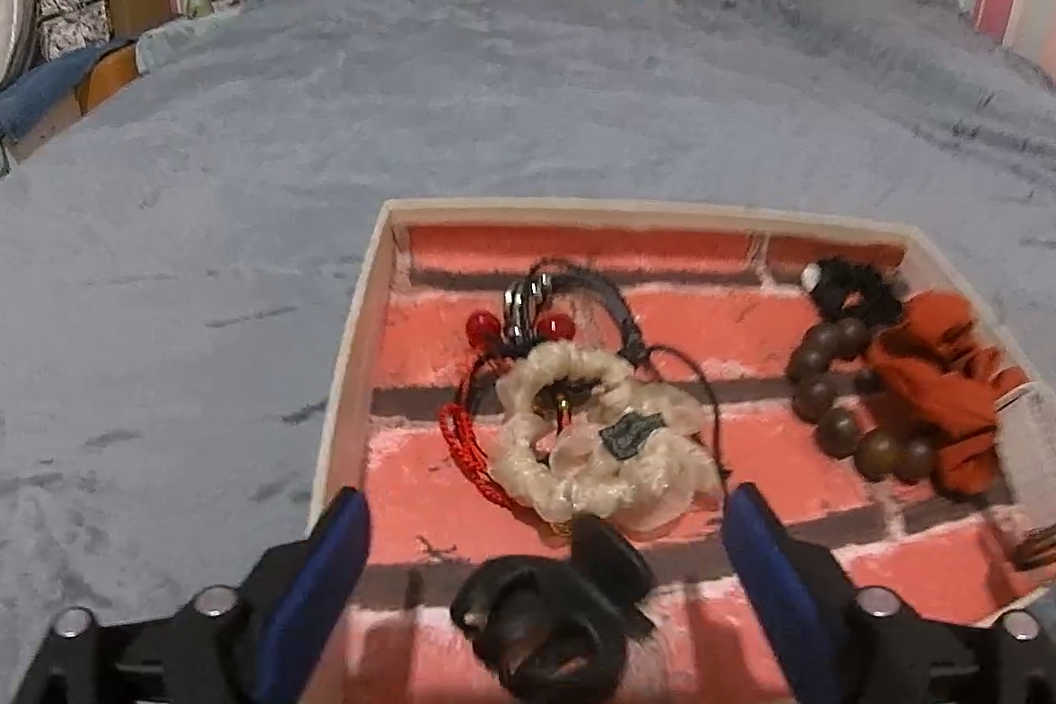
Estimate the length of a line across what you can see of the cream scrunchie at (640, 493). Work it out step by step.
Actual span ≈ 7.0 cm
Opposite edges: (503, 425), (706, 452)
Span in pixels = √((706 - 503)² + (452 - 425)²) = 205 px
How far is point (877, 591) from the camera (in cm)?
7.1
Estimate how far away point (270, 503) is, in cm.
17.8
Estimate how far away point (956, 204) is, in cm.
42.6
